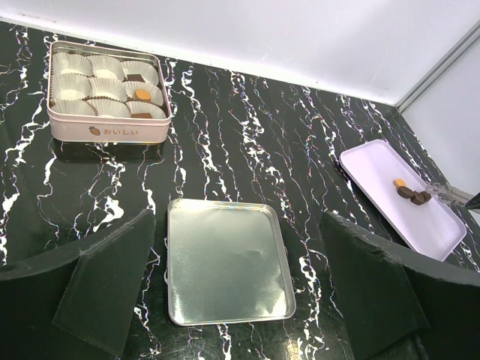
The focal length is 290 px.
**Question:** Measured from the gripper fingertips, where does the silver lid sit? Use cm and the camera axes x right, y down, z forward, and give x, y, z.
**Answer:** -2.0, 10.0, 28.5

